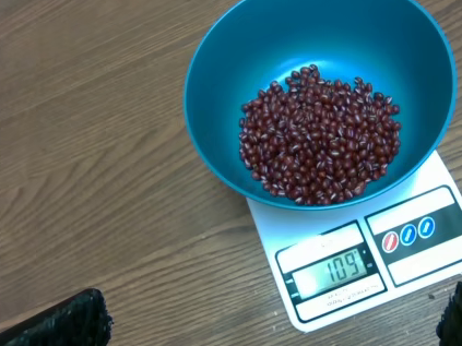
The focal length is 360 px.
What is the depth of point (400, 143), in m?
0.255
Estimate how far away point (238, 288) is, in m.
0.287
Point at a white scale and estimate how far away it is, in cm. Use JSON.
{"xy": [357, 254], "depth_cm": 26.4}
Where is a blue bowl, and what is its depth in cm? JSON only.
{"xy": [362, 32], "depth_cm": 26.8}
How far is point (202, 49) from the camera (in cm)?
24.2
